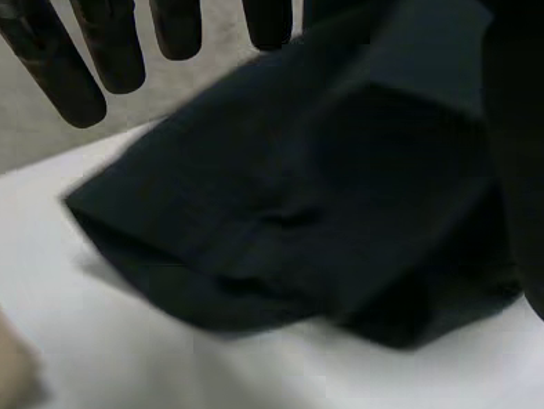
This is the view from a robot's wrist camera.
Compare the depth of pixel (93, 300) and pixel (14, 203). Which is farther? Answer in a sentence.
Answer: The more distant is pixel (14, 203).
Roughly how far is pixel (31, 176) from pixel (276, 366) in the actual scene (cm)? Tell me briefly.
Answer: About 42.9 centimeters.
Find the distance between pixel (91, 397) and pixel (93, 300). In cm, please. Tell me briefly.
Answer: Somewhere around 8.5 centimeters.
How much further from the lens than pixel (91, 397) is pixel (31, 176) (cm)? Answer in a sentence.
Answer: The gap is 33.3 centimeters.
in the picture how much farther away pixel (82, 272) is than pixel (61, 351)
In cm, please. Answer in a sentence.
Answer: Pixel (82, 272) is farther by 7.7 centimeters.
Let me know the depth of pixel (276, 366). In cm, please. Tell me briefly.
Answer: 22.6 centimeters from the camera.
